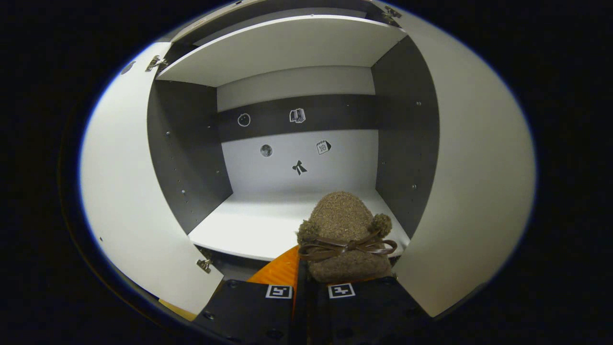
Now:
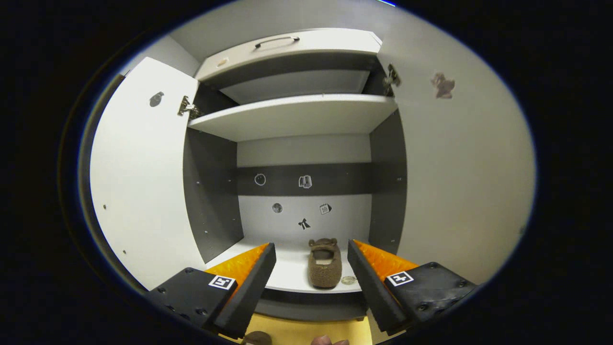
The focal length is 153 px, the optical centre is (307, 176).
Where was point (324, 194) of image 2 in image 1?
[321, 129]
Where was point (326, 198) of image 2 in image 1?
[323, 133]
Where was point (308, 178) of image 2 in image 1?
[300, 112]
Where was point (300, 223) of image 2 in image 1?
[294, 167]
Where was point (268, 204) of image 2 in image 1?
[255, 147]
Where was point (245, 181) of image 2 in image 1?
[227, 124]
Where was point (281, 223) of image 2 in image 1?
[272, 168]
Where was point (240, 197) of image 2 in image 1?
[223, 145]
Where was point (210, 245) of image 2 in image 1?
[191, 208]
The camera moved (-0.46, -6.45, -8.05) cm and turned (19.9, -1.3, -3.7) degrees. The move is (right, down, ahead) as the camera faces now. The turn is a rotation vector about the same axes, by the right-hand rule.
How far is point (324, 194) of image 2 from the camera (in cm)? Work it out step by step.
Match in image 1: (321, 129)
Lens distortion: too large to triangulate
Depth by eye: about 53.1 cm
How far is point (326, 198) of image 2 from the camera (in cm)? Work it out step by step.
Match in image 1: (323, 133)
Lens distortion: too large to triangulate
Depth by eye: about 53.0 cm
